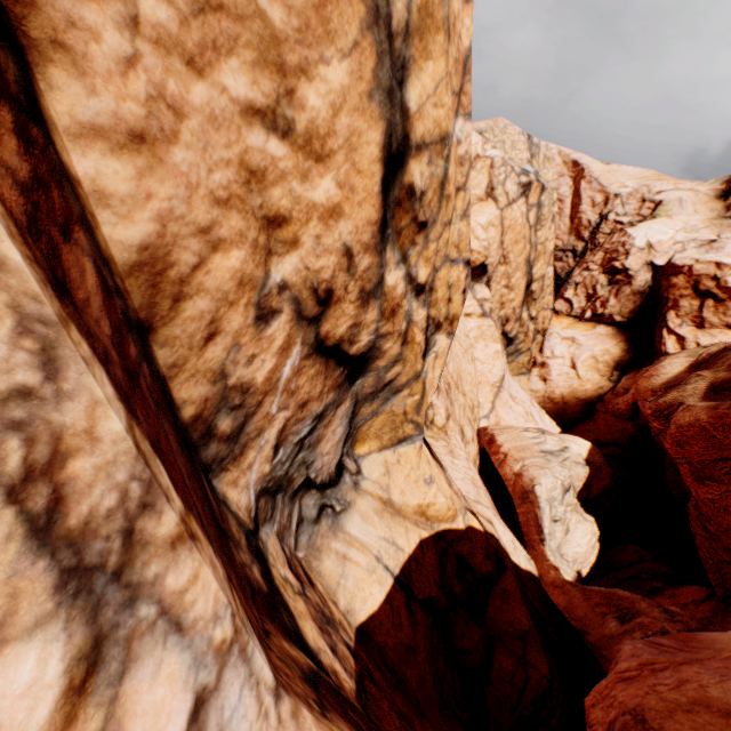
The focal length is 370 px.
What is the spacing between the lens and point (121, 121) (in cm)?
312

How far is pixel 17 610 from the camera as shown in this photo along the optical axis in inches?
64.9

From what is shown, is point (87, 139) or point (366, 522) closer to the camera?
point (87, 139)

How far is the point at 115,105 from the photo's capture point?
3.05 meters

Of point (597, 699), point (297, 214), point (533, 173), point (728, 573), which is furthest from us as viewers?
point (533, 173)

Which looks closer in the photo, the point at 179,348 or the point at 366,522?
the point at 179,348

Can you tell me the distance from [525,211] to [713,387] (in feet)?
55.3

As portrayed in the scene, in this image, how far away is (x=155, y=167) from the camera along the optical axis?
348 centimetres

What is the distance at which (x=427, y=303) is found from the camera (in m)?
9.82

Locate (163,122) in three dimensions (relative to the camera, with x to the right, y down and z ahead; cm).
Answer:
(-190, -229, 344)

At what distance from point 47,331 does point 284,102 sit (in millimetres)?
4103

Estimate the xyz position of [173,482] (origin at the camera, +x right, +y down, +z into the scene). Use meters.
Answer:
(-1.50, 0.91, 2.86)

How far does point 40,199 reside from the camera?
7.91ft

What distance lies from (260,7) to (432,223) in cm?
533

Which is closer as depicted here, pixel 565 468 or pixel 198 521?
pixel 198 521

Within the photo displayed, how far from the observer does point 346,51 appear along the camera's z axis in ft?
16.5

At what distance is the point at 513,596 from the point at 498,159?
86.2 ft

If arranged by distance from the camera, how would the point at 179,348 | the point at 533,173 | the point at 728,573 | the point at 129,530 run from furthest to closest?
the point at 533,173
the point at 728,573
the point at 179,348
the point at 129,530

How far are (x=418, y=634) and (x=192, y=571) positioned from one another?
8.17 meters

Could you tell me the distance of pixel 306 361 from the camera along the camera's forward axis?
690cm

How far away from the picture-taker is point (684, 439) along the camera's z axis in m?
16.3

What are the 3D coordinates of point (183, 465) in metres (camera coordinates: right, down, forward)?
(-1.91, 1.05, 3.83)

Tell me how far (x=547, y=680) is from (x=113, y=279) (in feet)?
44.4
